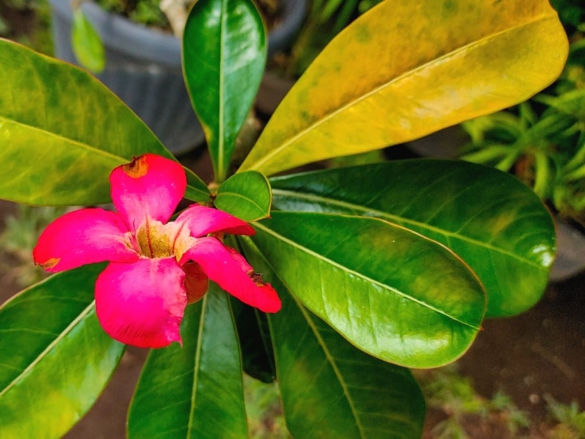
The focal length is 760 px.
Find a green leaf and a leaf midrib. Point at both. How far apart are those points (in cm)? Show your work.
Green leaf: at (444, 216), depth ~ 23.2 cm
Leaf midrib: at (385, 85), depth ~ 22.5 cm
Difference across the image ~ 4.4 cm
Depth difference = 23.2 - 22.5 = 0.7 cm
Total distance = sqrt(difference across the image**2 + depth difference**2) = sqrt(4.4**2 + 0.7**2) = 4.5 cm
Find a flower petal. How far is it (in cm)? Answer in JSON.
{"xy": [83, 240], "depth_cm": 19.6}
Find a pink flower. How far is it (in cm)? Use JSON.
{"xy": [152, 253], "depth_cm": 20.2}
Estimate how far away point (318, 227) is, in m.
0.214
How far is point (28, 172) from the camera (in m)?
0.223
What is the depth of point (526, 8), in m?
0.205
